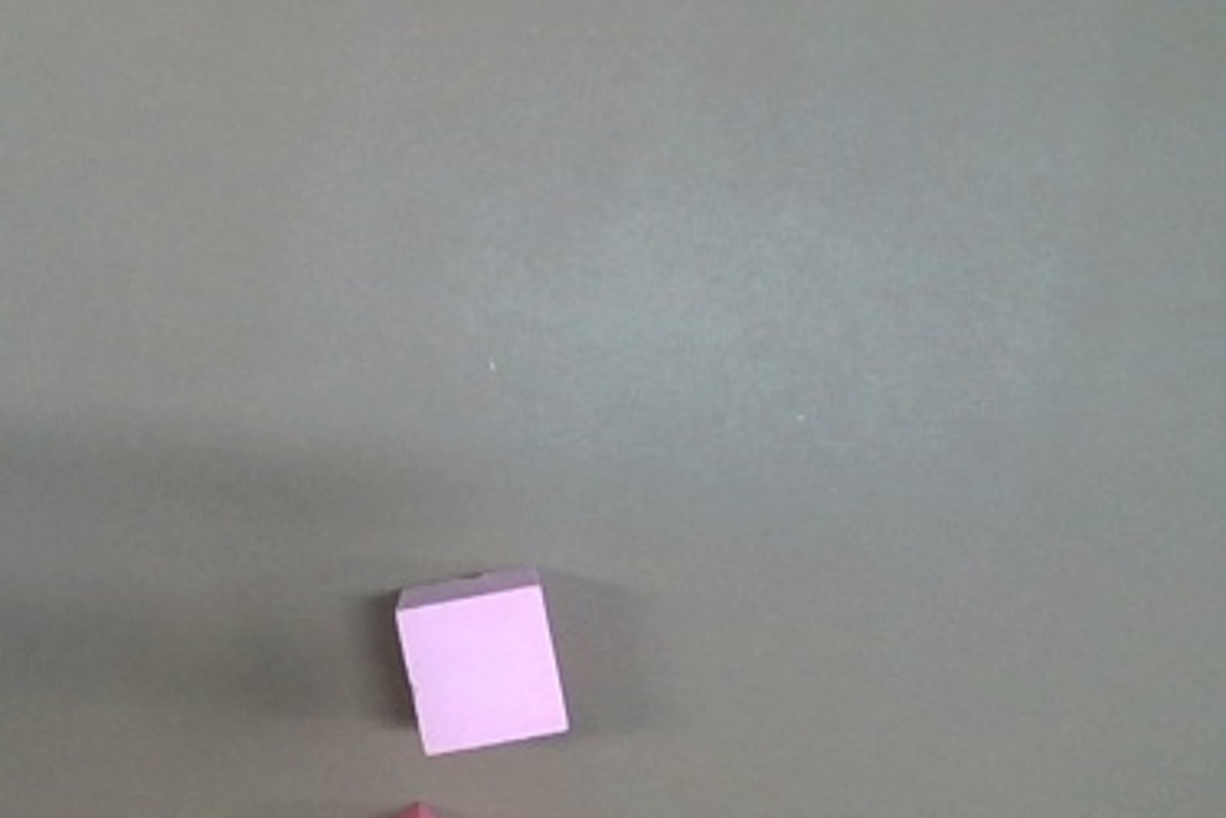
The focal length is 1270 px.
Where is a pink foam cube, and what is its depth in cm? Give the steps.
Location: (478, 639)
Edges: (465, 581), (497, 744)
Size in the image = √((497 - 465)² + (744 - 581)²) = 166 px
Actual size ≈ 6.8 cm
Distance = focal length · actual size / size in the image = 1270 · 6.8 / 166 = 52.0 cm
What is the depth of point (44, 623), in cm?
57.0
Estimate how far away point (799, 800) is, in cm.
56.8
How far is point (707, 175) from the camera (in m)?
0.54
